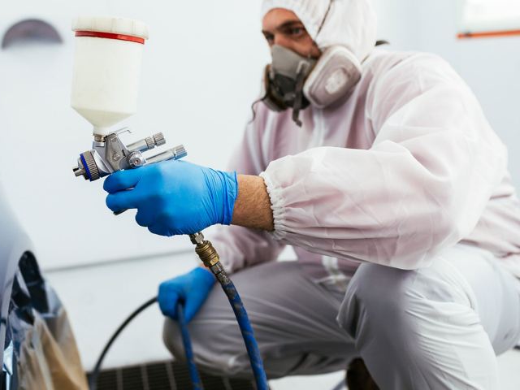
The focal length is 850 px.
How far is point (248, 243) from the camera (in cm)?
169.1
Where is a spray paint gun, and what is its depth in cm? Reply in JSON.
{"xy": [117, 105], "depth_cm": 103.3}
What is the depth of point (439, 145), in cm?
117.0
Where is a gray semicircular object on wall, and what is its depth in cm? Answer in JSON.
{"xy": [30, 32], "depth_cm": 236.7}
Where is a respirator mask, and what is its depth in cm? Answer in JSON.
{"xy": [309, 79], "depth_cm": 142.3}
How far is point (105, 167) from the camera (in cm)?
108.8
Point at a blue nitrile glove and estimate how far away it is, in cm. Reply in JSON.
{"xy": [175, 196], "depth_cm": 111.1}
